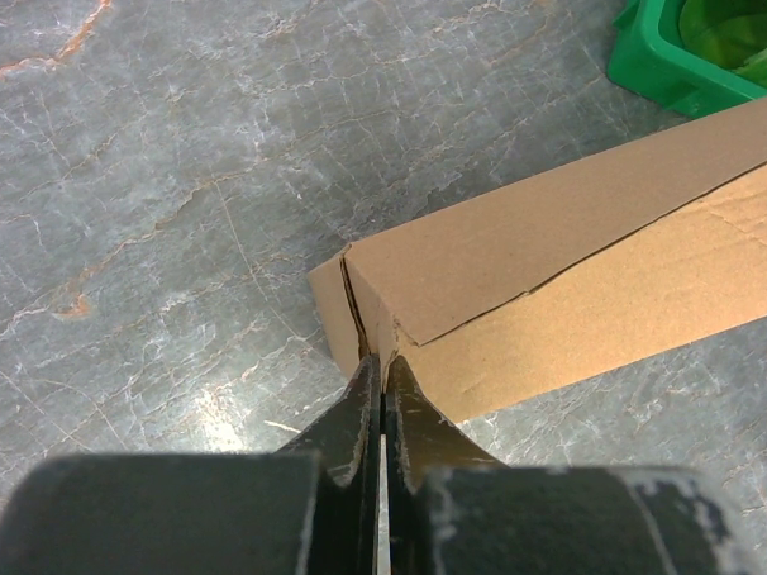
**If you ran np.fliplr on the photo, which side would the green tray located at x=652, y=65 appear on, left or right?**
left

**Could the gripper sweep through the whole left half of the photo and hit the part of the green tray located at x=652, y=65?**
no

